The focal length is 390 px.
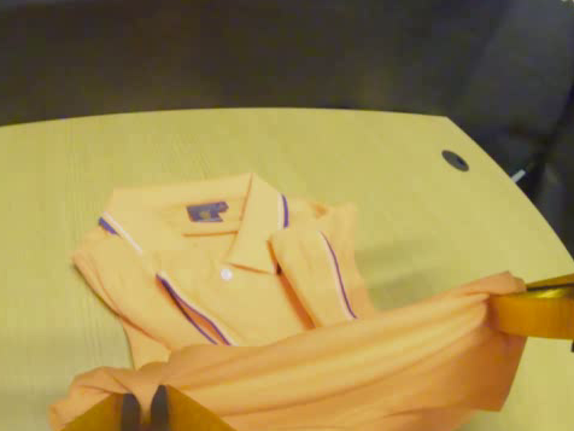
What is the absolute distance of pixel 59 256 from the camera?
0.316 m

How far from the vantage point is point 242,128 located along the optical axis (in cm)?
54.8

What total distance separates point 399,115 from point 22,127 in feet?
2.263

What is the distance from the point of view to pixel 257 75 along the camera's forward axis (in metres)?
0.543

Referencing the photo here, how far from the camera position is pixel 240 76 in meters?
0.534

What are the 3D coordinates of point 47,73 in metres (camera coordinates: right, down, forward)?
(-0.281, -0.212, 0.384)

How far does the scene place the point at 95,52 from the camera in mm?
398

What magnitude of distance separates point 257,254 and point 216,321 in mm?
91

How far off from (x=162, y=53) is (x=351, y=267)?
14.69 inches

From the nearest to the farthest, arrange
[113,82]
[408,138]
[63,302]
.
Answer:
[63,302] → [113,82] → [408,138]

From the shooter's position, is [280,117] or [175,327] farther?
[280,117]

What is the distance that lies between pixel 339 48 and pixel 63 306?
55.8cm

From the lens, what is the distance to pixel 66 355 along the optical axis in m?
0.249

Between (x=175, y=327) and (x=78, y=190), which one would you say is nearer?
(x=175, y=327)

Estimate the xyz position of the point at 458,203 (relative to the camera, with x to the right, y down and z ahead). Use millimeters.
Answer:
(286, -23, 587)

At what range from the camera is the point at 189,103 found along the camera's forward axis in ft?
1.742

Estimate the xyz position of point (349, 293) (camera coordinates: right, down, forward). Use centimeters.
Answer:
(6.2, 8.0, 35.5)

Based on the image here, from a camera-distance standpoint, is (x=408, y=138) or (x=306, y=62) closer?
(x=306, y=62)

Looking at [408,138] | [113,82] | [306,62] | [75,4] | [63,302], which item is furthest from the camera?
[408,138]

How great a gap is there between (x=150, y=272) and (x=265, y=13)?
1.351 feet

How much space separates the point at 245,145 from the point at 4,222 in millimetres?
328

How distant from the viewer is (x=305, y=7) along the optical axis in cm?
48.4

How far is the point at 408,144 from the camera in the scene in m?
0.666
